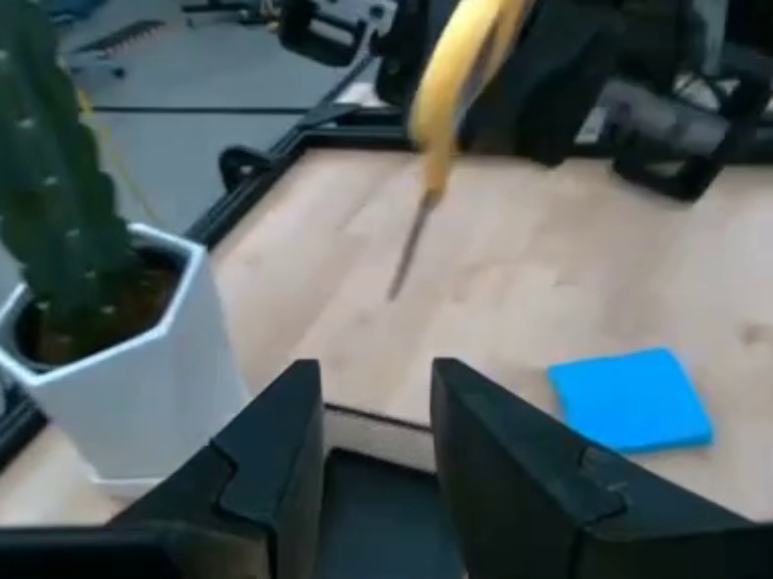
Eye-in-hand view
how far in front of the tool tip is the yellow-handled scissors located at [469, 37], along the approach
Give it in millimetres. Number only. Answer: 81
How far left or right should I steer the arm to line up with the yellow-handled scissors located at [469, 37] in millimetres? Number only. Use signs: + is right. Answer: 30
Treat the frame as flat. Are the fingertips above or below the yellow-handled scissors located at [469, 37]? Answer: below
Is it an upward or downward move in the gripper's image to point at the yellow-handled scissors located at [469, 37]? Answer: up
